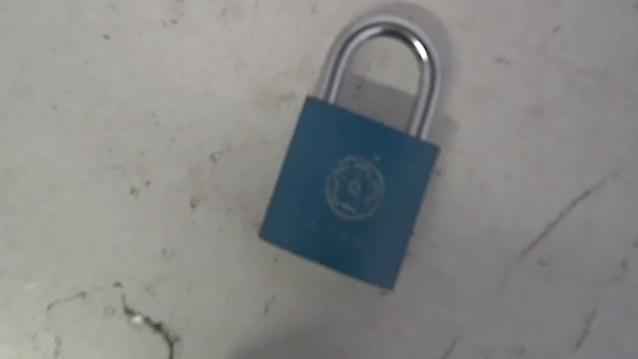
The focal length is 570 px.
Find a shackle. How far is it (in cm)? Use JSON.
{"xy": [383, 24], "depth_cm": 10.3}
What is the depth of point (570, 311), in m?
0.103
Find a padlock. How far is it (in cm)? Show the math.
Location: (355, 176)
Edges: (324, 265), (409, 20)
Span in pixels = sqrt((409 - 324)^2 + (265 - 20)^2) = 259 px
True span: about 4.3 cm
Distance = focal length * true span / span in pixels = 570 * 4.3 / 259 = 9.5 cm
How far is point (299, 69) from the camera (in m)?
0.106
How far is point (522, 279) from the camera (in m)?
0.103
